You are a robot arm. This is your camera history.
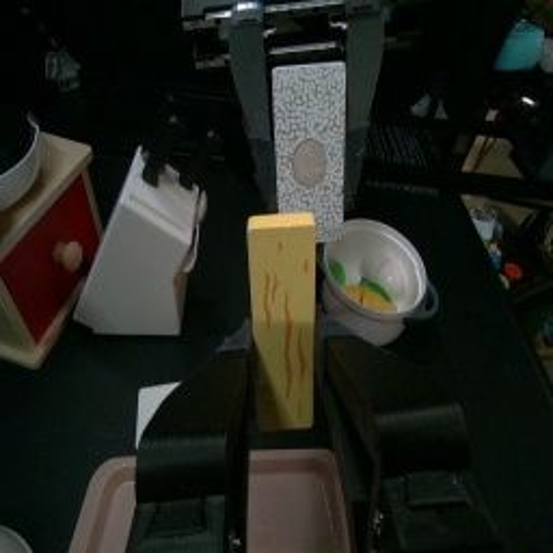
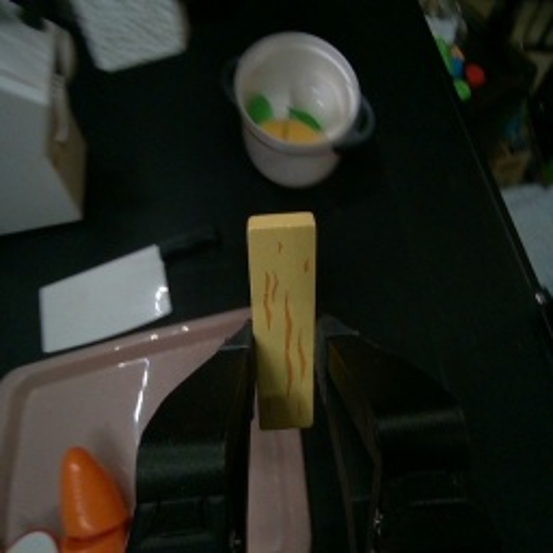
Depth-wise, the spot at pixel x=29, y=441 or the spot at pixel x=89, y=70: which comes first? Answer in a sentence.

I'd say the spot at pixel x=29, y=441.

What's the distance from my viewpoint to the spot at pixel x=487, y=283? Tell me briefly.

Roughly 0.318 meters.

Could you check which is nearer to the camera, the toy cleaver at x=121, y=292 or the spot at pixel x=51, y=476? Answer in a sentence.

That would be the spot at pixel x=51, y=476.

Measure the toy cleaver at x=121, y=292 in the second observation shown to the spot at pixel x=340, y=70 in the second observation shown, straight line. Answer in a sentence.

The distance is about 0.261 meters.

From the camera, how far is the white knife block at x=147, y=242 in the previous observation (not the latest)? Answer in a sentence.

It's 0.300 meters away.

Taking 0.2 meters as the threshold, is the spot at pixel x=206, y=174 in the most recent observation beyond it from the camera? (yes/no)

Yes

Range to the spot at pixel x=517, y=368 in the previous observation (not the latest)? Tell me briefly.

Roughly 0.387 meters.

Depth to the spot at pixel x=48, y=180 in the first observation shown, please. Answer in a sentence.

It's roughly 0.311 meters from the lens.

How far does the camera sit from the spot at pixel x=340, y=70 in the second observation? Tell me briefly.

About 0.334 meters from the camera.

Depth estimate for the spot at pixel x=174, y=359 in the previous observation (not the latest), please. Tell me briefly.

Approximately 0.353 meters.

